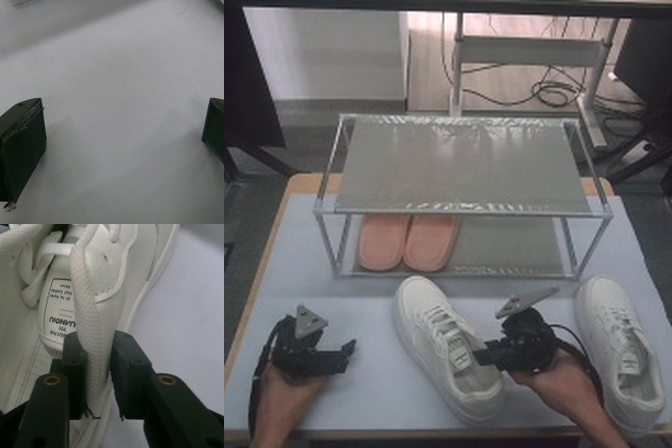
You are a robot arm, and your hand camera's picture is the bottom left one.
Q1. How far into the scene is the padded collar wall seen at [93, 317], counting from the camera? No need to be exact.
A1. 86 mm.

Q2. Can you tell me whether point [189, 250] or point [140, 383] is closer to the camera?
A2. Point [140, 383].

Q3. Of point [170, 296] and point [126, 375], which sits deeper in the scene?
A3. Point [170, 296].

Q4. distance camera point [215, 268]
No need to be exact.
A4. 183 mm.

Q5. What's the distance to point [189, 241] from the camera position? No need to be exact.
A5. 195 mm.

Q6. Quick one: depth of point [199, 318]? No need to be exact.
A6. 170 mm.

